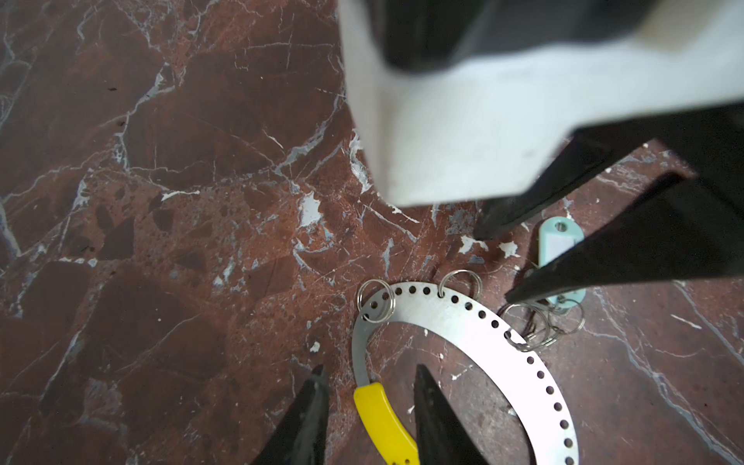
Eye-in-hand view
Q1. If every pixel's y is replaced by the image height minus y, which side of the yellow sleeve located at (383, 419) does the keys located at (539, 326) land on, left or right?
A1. right

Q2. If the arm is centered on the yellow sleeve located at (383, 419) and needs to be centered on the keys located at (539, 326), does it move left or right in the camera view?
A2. right

